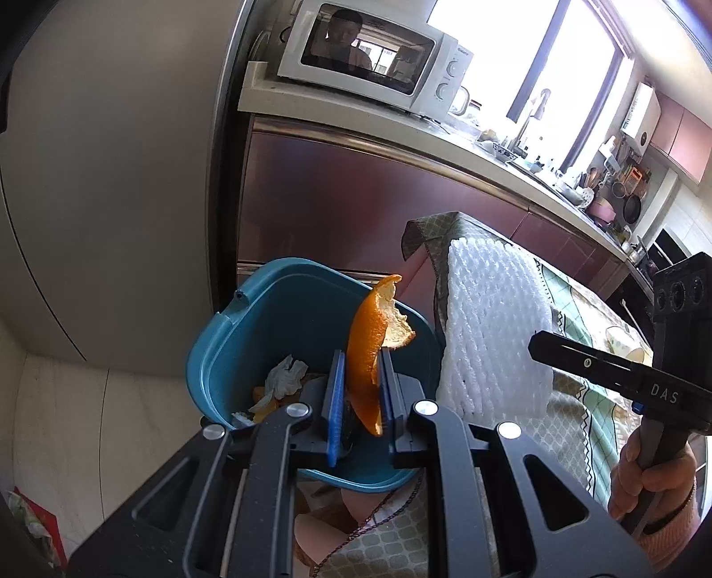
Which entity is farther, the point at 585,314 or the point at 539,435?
the point at 585,314

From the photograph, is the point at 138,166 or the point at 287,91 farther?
the point at 287,91

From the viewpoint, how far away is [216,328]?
7.79 inches

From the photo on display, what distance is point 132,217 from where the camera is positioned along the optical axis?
12.70 inches

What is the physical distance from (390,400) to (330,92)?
621 millimetres

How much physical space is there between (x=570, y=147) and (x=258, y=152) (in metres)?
2.009

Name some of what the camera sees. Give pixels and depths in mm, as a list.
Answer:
- microwave (370, 54): 457 mm
- orange peel (372, 343): 121 mm
- blue trash bin (267, 320): 288 mm

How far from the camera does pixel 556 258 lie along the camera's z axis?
0.882 meters

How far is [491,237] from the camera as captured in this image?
388 mm

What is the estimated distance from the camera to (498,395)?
123 mm

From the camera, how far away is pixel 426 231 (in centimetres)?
42.4

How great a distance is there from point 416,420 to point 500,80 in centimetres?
150.4

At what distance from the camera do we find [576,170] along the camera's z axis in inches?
51.68

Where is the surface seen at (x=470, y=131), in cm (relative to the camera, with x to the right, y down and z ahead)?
(35.4, -49.9, 72.4)

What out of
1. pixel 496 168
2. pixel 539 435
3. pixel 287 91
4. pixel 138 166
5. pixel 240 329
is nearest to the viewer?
pixel 539 435

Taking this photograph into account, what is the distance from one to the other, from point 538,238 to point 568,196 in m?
0.843

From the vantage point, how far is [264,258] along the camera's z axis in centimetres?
58.9

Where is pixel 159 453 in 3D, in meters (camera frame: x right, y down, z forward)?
(-0.609, 0.506, 0.546)
